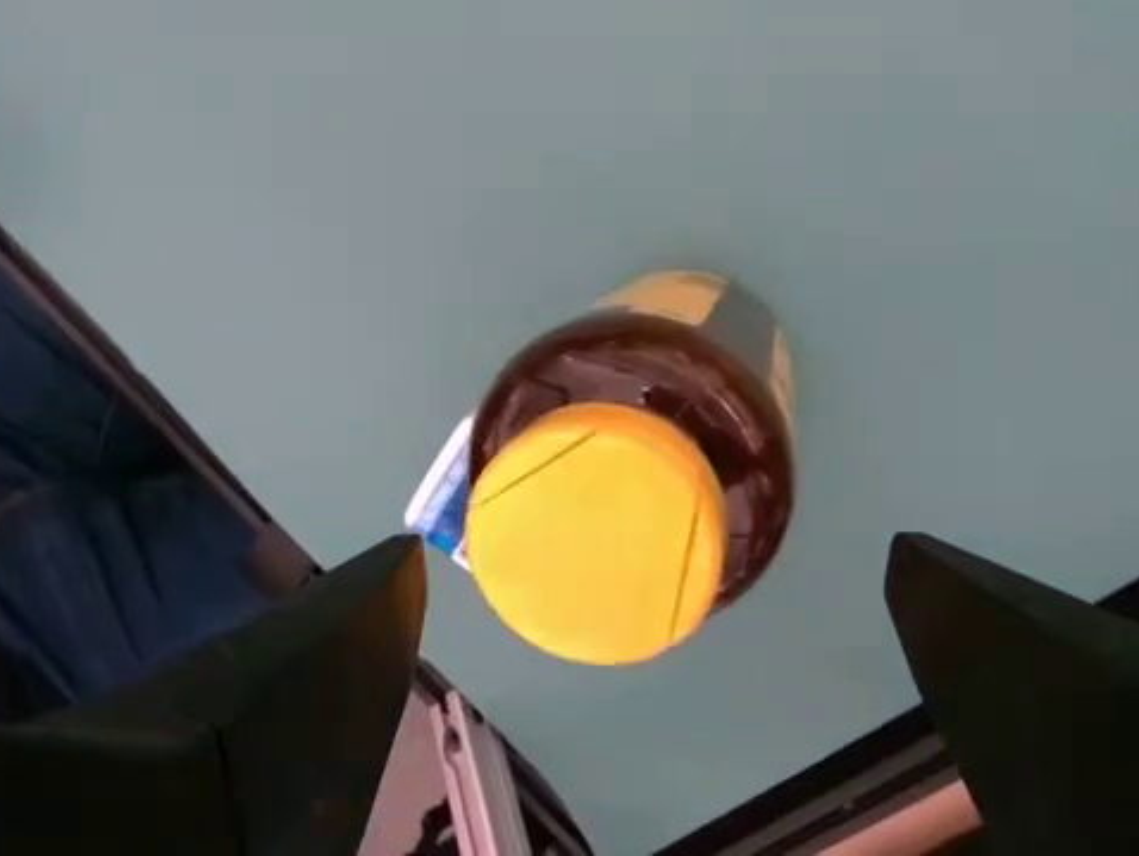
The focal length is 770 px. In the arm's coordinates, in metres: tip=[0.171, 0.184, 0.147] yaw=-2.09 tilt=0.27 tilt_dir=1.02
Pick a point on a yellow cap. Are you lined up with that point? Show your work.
Yellow cap: at (625, 513)
Going straight down, the gripper lands at: (676, 501)
Error right in the image ≈ -0.008 m
Error up in the image ≈ -0.004 m
Image right, in the arm's axes = (cos(yaw), sin(yaw)) = (cos(-2.09), sin(-2.09)) = (-0.496, -0.868)
Image up, in the arm's axes = (-sin(yaw), cos(yaw)) = (0.868, -0.496)
Move = error right * image right + error up * image up = -0.008 * (-0.496, -0.868) + (-0.004) * (0.868, -0.496) = (0.000, 0.009) m
Goal = tip + move = (0.171, 0.184) + (0.000, 0.009) = (0.171, 0.193) m
Length of the move = sqrt(0.000^2 + 0.009^2) = 0.009 m
Lined up (within 0.02 m)? 0.009 < 0.02, so yes
